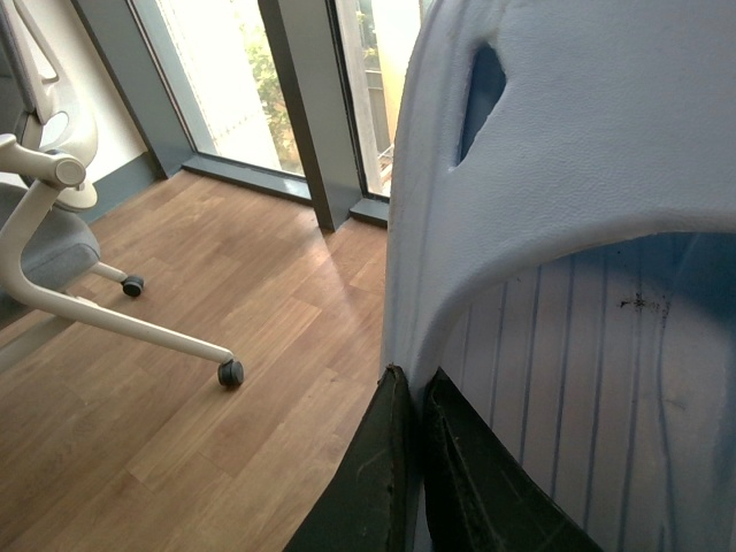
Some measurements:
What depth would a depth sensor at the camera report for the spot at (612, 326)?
~15.4 centimeters.
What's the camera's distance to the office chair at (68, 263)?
~76.0 centimeters.
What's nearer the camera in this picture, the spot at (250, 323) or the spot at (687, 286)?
The spot at (687, 286).
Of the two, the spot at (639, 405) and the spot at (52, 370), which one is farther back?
The spot at (52, 370).
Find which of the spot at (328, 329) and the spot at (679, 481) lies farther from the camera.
The spot at (328, 329).
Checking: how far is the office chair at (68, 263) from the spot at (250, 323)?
~43.3 centimeters.
